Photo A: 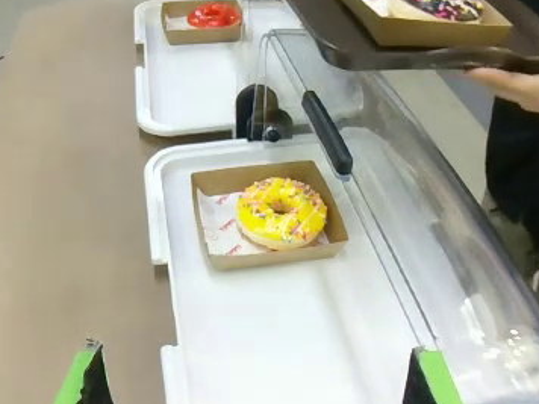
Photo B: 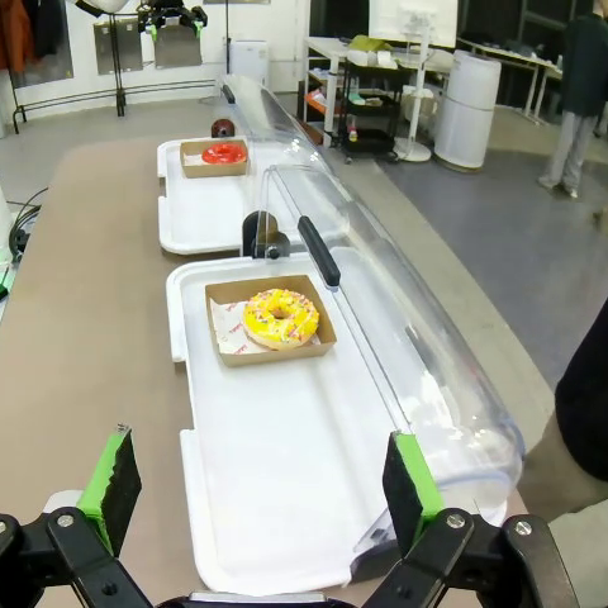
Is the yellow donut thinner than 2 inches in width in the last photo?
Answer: no
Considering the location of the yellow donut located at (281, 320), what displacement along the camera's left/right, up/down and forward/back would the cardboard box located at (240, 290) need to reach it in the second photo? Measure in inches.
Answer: 2.0 right, 1.5 down and 1.9 back
